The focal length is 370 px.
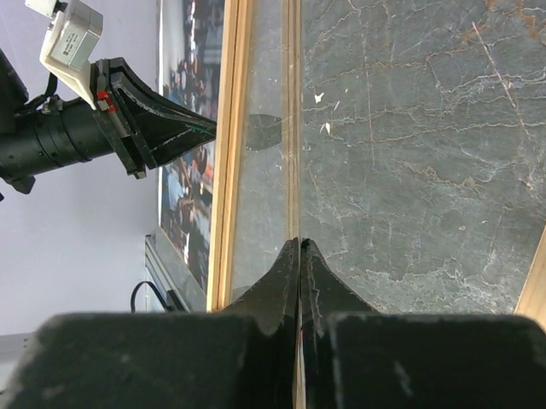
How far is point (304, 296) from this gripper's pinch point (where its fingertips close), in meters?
0.062

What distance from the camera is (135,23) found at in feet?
2.309

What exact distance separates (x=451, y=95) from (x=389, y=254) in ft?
0.318

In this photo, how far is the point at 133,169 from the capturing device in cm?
37.0

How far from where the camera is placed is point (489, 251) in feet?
0.541

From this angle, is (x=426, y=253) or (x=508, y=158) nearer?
(x=508, y=158)

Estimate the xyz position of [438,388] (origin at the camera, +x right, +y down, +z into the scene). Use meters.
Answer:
(0.013, 0.015, 0.028)

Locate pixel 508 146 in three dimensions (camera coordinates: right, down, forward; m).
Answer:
(0.104, -0.026, 0.154)

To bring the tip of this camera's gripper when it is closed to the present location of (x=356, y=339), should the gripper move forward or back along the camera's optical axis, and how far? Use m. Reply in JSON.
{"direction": "back", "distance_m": 0.117}

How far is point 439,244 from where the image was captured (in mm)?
189

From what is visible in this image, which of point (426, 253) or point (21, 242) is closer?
point (426, 253)

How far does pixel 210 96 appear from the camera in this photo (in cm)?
44.5

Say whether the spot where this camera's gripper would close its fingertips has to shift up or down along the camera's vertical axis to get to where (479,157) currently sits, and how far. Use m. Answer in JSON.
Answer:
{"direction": "up", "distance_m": 0.040}

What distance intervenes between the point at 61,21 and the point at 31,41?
45.9cm

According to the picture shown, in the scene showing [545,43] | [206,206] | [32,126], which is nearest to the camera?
[545,43]

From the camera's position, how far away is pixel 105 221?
0.810 metres

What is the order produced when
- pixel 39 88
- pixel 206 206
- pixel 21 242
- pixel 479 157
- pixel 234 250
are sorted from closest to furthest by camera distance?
1. pixel 479 157
2. pixel 234 250
3. pixel 206 206
4. pixel 39 88
5. pixel 21 242

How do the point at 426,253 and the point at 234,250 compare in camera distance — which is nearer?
the point at 426,253

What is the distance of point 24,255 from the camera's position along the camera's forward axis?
0.760 m

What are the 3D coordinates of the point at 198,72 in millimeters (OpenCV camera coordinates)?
(-93, -166, 474)

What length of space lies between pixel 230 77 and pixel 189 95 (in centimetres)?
17.4

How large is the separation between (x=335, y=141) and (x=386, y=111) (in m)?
0.051

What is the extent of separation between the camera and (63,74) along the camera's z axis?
30.7cm

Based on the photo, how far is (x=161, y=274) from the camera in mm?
740

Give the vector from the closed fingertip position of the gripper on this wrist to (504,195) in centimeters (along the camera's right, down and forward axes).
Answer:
(9.3, -2.1, 0.8)

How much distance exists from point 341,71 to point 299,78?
2.03 inches

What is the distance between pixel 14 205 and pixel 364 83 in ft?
2.413
